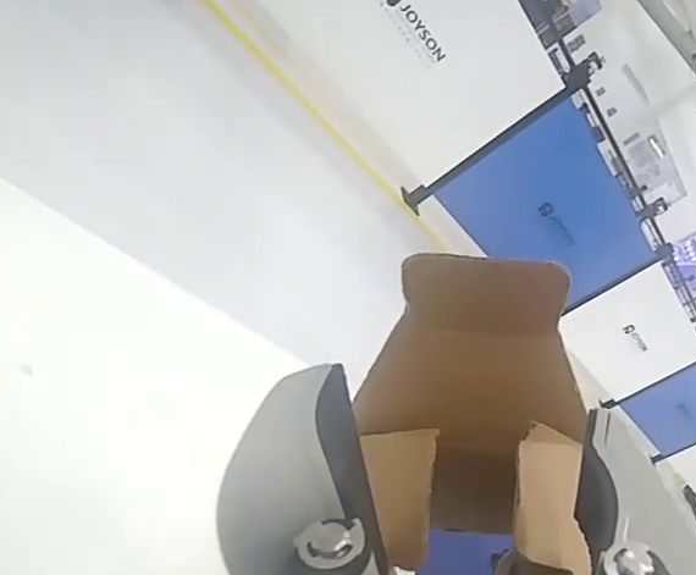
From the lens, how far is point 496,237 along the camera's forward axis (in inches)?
148.05

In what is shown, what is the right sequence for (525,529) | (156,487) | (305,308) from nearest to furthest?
1. (525,529)
2. (156,487)
3. (305,308)

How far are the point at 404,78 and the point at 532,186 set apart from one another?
0.938 meters

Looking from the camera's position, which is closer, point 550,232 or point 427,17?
point 427,17

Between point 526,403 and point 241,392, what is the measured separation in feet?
1.859

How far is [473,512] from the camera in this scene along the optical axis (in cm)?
15.7

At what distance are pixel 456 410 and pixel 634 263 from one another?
4.141 m

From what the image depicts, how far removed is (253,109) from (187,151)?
25.36 inches

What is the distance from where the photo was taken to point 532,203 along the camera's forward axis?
3.603 m

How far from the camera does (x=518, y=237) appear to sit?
3.748 meters

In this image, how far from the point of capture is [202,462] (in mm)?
585

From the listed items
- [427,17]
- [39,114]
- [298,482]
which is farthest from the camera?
[427,17]

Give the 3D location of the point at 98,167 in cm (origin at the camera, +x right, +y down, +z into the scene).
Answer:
(-66.8, -31.0, 189.2)

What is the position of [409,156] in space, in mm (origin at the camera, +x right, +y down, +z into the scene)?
(356, -729, 3549)

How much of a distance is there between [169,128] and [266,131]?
2.052 feet

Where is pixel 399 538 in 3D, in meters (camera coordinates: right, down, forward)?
(0.011, 0.059, 0.133)

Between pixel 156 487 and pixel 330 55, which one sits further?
pixel 330 55

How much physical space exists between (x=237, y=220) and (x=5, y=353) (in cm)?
178.1

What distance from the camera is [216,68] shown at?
276.5 cm

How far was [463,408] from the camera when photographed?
0.149 metres

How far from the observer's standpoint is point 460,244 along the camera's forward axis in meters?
3.820

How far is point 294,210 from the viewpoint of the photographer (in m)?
2.628

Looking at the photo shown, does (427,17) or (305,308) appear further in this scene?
(427,17)
